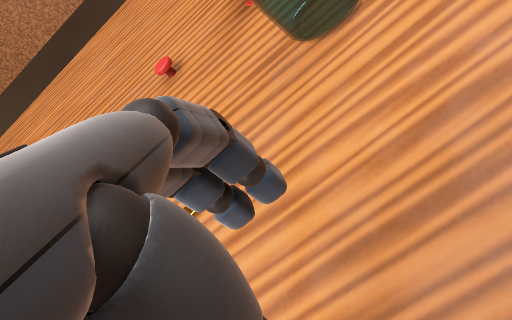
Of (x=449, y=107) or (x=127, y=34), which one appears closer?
(x=449, y=107)

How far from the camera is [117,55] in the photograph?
2.949ft

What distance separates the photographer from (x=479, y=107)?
0.282 m

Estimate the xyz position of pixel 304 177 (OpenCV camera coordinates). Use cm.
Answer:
(4.2, 1.5, 35.4)

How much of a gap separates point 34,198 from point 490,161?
26.7 centimetres

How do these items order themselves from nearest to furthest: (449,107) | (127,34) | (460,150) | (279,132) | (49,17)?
(460,150) < (449,107) < (279,132) < (127,34) < (49,17)

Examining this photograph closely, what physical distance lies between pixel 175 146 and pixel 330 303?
0.199m

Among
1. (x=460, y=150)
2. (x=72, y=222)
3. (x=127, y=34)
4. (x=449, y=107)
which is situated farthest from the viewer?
(x=127, y=34)

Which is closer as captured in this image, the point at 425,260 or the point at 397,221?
the point at 425,260

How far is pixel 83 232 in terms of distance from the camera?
2.50 inches

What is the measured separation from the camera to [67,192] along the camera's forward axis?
65mm

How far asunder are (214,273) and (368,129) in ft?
0.923

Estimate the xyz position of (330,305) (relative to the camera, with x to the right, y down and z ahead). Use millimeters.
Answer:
(50, 98, 278)

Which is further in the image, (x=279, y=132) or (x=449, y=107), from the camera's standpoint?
(x=279, y=132)

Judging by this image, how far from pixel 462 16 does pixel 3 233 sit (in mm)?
365

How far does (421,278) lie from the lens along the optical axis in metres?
0.249

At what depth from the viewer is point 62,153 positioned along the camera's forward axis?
73mm

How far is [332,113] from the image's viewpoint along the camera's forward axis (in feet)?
1.220

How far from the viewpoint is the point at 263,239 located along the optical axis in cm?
34.7

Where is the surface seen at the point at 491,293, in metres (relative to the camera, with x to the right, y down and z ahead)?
(0.127, 0.072, 0.221)

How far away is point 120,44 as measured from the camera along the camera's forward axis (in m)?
0.928

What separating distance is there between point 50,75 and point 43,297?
97.36 inches

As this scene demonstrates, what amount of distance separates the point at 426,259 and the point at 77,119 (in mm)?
774
